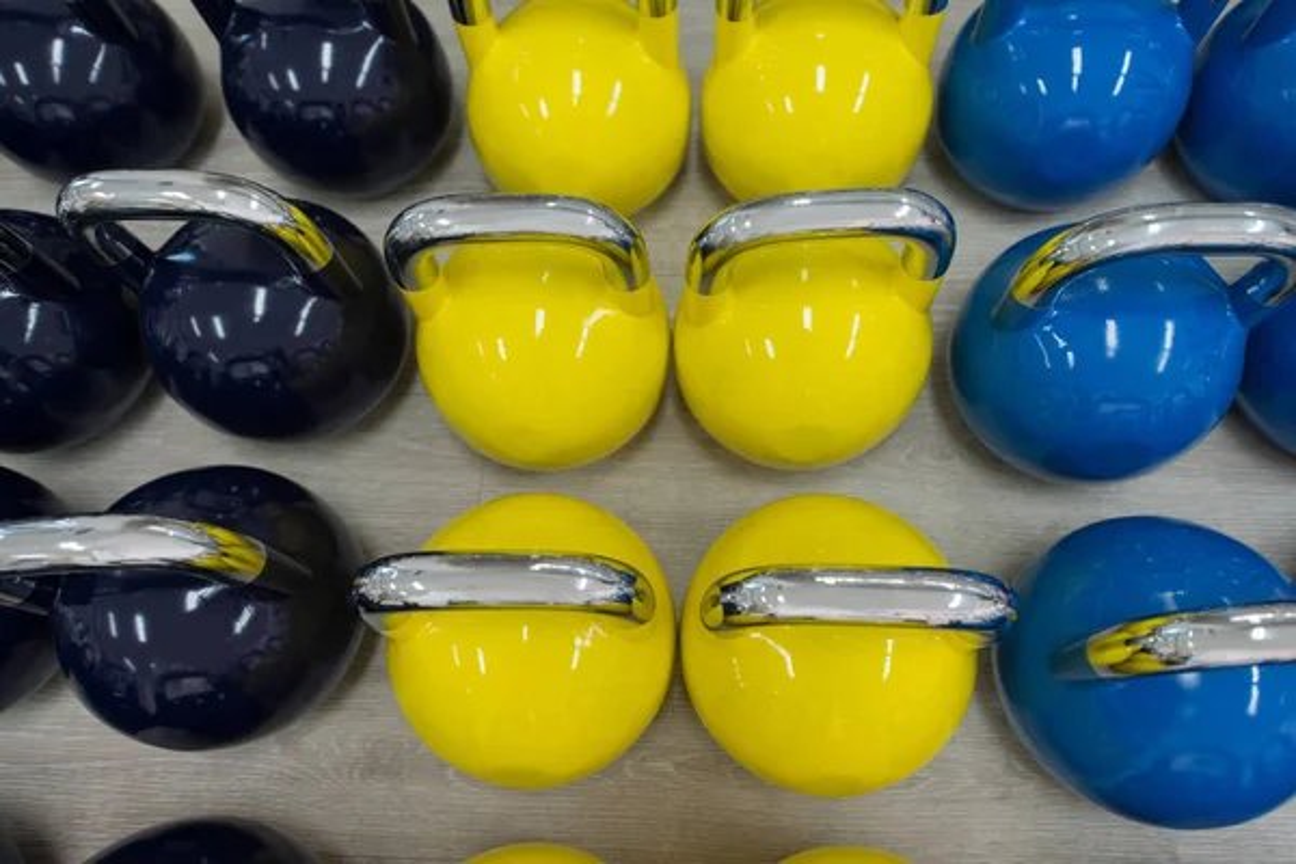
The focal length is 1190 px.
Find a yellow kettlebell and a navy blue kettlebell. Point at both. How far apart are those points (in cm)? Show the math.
Yellow kettlebell: pixel (834, 642), depth ~ 81.2 cm
Navy blue kettlebell: pixel (249, 301), depth ~ 89.5 cm
Gap across the image ~ 49.3 cm
Depth gap = 89.5 - 81.2 = 8.3 cm
Straight-line distance = sqrt(gap across the image**2 + depth gap**2) = sqrt(49.3**2 + 8.3**2) = 50.0 cm
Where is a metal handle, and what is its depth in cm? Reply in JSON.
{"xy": [862, 599], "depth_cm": 71.2}
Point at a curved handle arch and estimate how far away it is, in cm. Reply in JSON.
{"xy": [824, 225], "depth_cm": 78.5}
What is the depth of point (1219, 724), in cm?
79.0
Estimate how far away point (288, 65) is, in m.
0.95
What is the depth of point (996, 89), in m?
0.94
